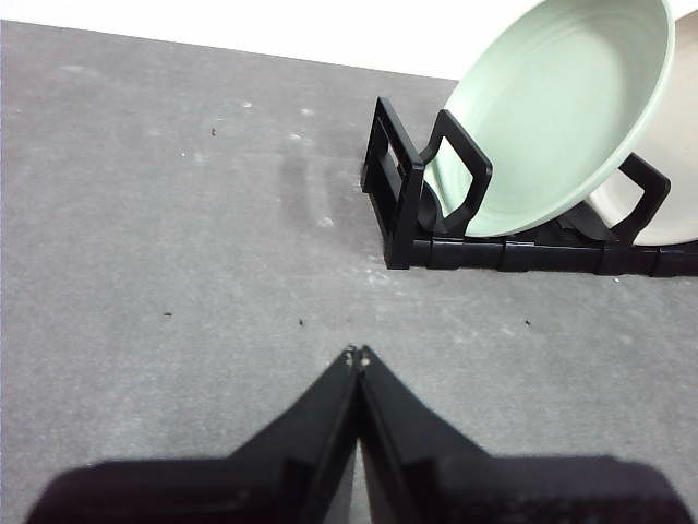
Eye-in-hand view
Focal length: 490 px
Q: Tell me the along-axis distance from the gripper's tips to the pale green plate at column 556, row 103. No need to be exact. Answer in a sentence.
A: The forward offset of the pale green plate at column 556, row 103 from the gripper's fingertips along the gripper's pointing direction is 0.27 m.
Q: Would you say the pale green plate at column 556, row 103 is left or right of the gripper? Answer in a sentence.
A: To grasp the pale green plate at column 556, row 103, the jaws have to slide right.
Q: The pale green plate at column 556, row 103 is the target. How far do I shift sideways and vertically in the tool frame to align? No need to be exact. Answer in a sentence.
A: The in-plane displacement from the gripper axis to the pale green plate at column 556, row 103 amounts to 0.15 m to the right and 0.05 m up.
